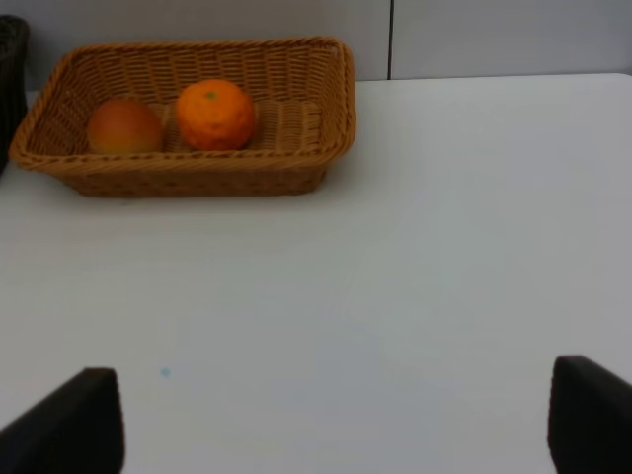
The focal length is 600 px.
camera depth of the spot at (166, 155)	50.6 centimeters.
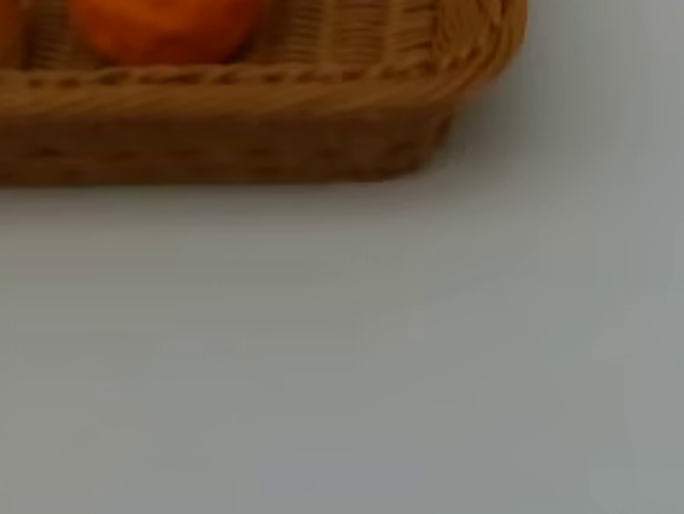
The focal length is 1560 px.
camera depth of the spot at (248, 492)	46.9 centimeters.
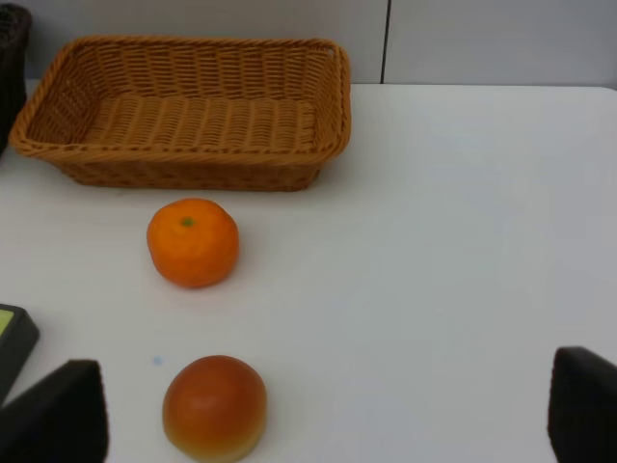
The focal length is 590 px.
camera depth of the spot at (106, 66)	65.1 centimeters.
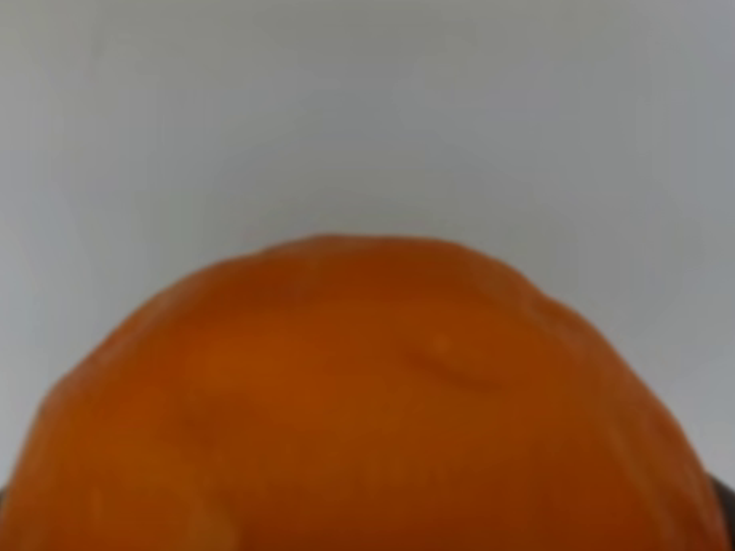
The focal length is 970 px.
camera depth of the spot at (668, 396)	21.2 centimeters.
